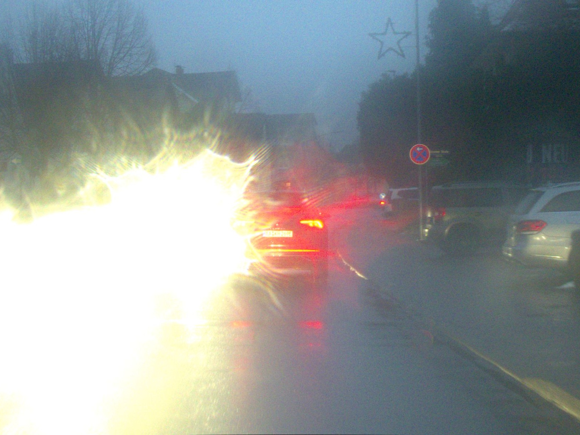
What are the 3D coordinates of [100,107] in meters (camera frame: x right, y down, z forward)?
(-7.53, -4.33, 49.24)

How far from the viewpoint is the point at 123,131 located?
158 feet

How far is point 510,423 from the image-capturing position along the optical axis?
329 inches

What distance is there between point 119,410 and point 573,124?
1135 inches

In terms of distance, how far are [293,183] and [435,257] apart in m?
16.6

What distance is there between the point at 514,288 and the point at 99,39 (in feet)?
109

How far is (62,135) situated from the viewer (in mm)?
45243

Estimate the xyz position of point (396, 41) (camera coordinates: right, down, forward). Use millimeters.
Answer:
(3133, -5140, 36586)

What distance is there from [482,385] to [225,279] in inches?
452

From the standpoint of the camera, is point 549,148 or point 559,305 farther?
point 549,148

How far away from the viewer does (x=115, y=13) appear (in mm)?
58902

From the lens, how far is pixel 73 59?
4782 cm

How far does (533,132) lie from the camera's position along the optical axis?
121ft

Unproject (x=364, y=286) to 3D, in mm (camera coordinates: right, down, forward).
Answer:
(1253, 1164, 21018)

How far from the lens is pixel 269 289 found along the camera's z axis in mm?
20923

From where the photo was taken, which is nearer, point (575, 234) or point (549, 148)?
point (575, 234)

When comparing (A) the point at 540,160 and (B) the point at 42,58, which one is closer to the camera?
(A) the point at 540,160

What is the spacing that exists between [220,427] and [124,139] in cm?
4042

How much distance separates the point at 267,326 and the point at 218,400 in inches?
460

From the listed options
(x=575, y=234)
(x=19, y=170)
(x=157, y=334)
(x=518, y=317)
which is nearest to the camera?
(x=157, y=334)

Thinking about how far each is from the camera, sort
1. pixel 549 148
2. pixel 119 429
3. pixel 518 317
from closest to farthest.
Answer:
pixel 119 429 < pixel 518 317 < pixel 549 148

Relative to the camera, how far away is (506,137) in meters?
37.0

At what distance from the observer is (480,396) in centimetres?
937
